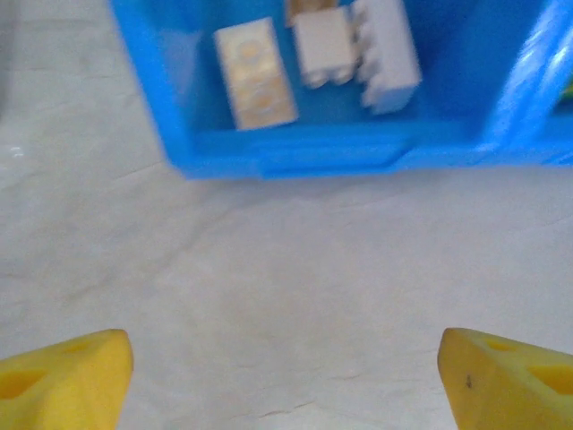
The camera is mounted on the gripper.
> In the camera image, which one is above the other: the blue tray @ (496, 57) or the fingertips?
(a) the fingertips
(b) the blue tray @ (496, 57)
b
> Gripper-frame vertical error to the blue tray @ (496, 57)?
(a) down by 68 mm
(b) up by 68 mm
b
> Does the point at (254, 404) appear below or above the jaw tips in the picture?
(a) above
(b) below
b
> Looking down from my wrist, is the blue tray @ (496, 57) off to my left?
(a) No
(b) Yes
a
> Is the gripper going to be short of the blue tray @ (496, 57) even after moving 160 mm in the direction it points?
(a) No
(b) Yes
a
